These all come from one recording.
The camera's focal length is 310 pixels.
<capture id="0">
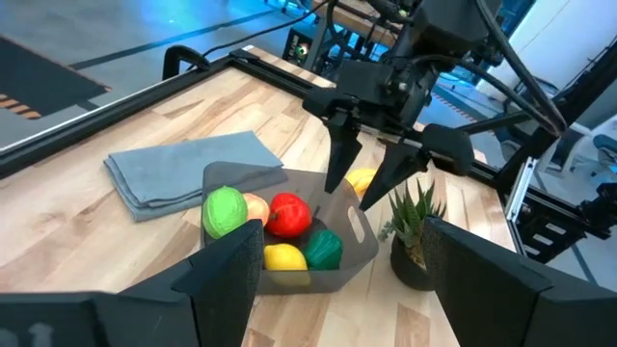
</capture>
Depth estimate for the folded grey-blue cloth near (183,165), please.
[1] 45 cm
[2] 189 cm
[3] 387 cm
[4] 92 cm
[1]
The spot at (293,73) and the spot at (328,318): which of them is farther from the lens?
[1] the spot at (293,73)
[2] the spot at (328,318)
[1]
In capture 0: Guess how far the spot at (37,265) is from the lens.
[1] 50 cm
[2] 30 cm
[2]
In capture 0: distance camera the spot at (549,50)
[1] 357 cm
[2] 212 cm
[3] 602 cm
[1]
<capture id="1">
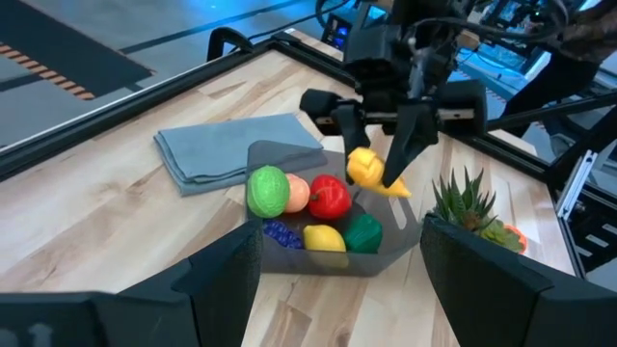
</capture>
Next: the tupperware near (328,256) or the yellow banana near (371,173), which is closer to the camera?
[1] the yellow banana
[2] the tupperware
[1]
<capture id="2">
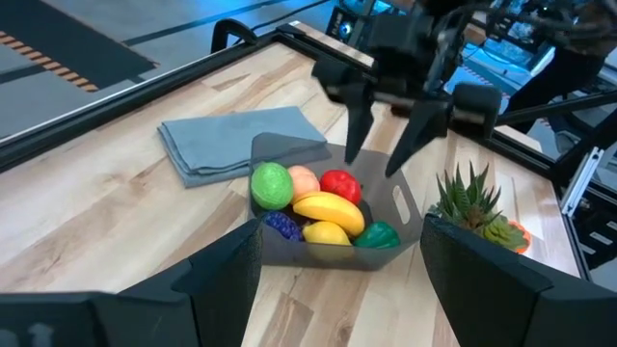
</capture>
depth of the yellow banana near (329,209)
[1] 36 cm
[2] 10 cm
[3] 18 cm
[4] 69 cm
[1]
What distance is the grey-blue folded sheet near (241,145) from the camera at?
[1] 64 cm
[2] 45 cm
[2]
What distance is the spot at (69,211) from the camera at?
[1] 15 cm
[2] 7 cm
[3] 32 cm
[3]
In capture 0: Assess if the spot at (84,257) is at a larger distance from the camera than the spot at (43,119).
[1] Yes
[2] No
[2]
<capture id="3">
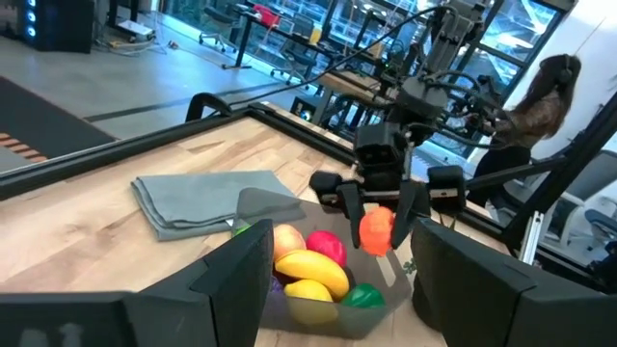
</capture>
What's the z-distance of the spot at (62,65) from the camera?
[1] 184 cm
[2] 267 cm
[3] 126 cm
[2]
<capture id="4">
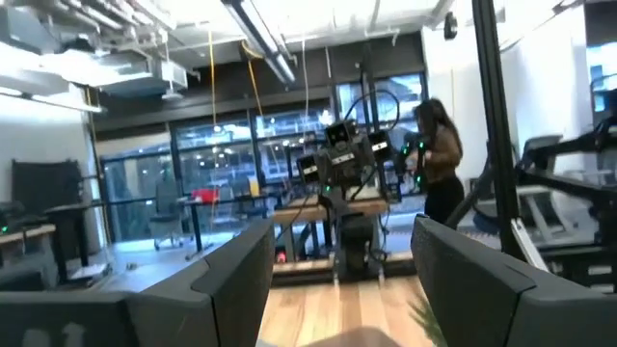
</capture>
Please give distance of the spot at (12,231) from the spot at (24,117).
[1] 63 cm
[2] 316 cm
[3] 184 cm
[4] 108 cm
[3]
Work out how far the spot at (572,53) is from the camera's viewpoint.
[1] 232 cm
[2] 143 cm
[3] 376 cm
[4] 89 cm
[3]
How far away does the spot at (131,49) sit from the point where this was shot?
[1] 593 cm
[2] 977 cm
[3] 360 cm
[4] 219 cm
[3]
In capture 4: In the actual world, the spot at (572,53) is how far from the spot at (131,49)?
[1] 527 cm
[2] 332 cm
[1]
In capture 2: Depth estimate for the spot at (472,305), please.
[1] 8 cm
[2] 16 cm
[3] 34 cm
[1]
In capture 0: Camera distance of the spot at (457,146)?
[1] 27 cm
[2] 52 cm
[1]
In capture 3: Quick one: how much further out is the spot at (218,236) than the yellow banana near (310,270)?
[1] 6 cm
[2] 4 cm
[1]
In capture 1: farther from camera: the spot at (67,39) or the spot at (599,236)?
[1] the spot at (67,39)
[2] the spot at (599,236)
[1]
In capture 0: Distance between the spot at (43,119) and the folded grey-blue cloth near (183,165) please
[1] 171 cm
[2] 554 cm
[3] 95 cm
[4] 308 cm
[1]
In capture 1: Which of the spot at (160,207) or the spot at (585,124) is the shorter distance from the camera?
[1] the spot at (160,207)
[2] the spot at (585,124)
[1]
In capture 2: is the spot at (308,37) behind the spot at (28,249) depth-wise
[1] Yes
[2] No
[1]
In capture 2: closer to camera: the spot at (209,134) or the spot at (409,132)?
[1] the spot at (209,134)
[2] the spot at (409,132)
[2]
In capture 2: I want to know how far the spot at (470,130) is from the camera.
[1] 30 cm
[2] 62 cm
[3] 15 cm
[1]
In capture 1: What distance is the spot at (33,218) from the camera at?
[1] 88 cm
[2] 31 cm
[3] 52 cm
[2]
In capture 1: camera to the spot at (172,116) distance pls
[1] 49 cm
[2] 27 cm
[1]
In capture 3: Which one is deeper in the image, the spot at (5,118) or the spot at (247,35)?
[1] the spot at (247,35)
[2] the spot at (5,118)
[1]
